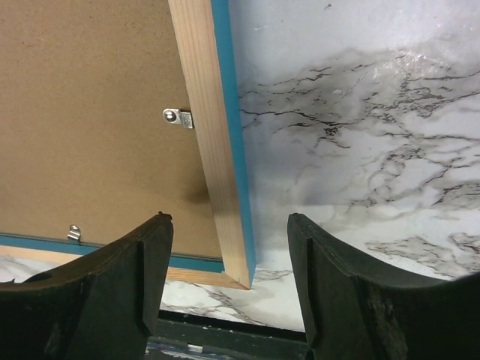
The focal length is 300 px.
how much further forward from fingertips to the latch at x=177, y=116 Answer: 1.0 inches
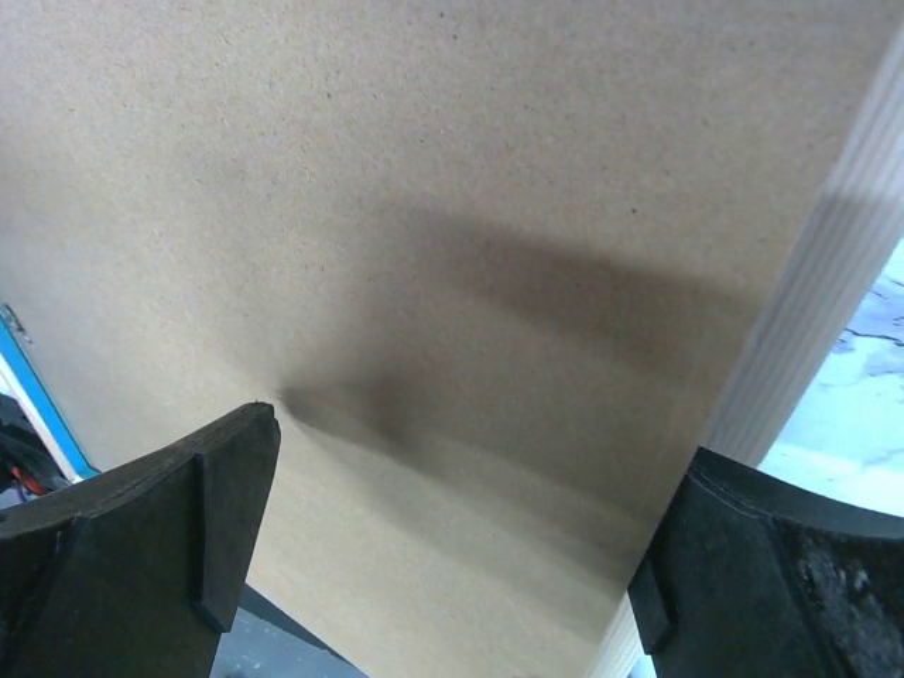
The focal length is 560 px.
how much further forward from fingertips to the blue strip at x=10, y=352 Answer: 4.0 inches
